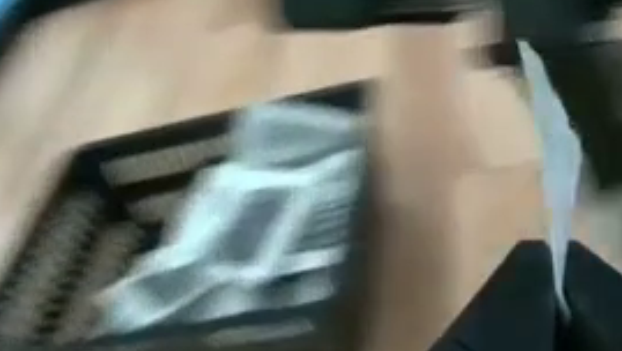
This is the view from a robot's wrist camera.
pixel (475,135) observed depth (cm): 34.2
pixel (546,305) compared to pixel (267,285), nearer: pixel (546,305)
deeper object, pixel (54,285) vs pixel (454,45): pixel (454,45)
